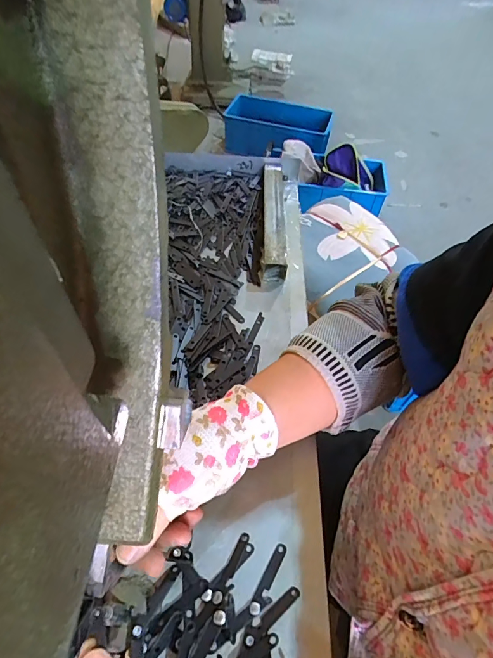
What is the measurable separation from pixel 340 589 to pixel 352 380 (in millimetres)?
251

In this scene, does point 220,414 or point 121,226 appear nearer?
point 121,226

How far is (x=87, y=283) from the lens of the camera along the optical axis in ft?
0.442

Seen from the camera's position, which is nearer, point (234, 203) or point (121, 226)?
point (121, 226)

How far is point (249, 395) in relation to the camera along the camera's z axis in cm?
27.5

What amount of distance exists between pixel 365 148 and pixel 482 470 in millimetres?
2544

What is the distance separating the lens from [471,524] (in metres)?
0.218

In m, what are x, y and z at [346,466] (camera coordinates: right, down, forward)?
(0.141, 0.192, 0.534)

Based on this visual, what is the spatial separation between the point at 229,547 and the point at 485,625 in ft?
0.586

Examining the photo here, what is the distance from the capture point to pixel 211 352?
0.423 metres

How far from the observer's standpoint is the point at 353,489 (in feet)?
1.468

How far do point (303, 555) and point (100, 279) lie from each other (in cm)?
28.7

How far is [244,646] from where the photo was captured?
270 millimetres

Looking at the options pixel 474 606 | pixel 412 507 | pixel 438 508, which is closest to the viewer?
pixel 474 606

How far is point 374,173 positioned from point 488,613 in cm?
203.4

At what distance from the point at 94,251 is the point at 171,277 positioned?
1.192 ft

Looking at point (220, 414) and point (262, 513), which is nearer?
point (220, 414)

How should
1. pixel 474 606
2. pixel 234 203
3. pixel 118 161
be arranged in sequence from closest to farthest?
1. pixel 118 161
2. pixel 474 606
3. pixel 234 203

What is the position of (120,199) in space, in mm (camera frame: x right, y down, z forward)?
(-41, -42, 124)

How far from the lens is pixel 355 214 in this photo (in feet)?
3.298

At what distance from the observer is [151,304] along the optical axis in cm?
13.8

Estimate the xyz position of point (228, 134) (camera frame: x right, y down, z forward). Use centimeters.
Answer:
(-10.5, -113.3, 221.4)

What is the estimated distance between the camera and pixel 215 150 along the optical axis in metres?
2.439
